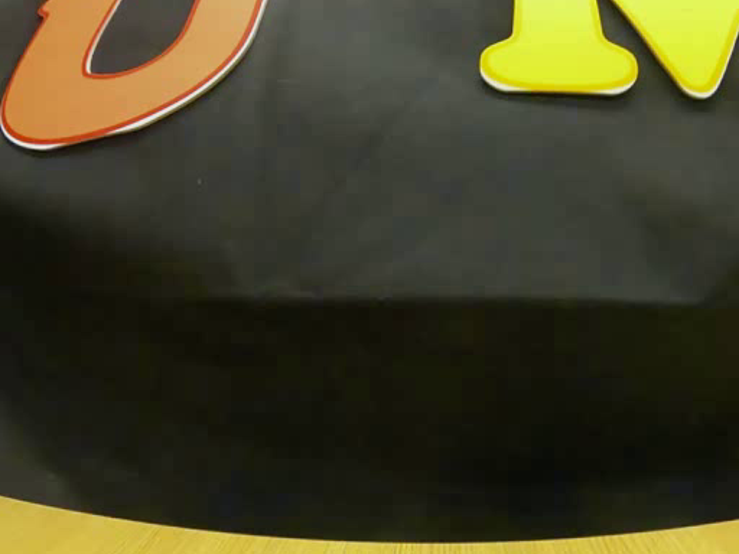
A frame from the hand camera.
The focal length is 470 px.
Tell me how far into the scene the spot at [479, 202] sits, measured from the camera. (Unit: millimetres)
220 millimetres
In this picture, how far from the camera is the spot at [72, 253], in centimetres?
27.4 centimetres
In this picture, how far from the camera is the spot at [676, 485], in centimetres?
21.0 centimetres
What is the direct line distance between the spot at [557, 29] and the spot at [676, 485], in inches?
12.2 inches
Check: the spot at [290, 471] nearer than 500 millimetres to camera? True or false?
True
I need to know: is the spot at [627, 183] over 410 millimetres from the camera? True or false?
False
